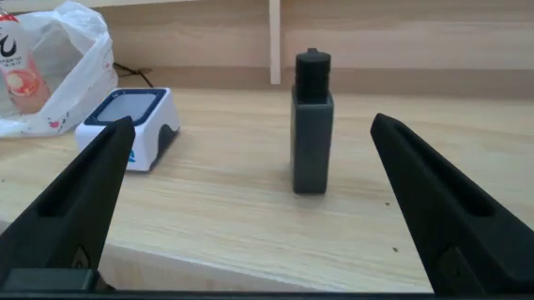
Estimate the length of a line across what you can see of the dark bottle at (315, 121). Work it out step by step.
True size ≈ 3.6 cm
Endpoints: (291, 120), (332, 122)
Size in the image = √((332 - 291)² + (122 - 120)²) = 41 px
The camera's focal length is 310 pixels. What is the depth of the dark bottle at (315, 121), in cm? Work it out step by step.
Depth = focal length · true size / size in the image = 310 · 3.6 / 41 = 27.2 cm
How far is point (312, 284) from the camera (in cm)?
24.4
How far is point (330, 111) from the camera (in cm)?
26.3
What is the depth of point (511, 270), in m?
0.06
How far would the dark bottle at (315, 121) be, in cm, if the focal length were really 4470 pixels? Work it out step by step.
Depth = focal length · true size / size in the image = 4470 · 3.6 / 41 = 392.5 cm
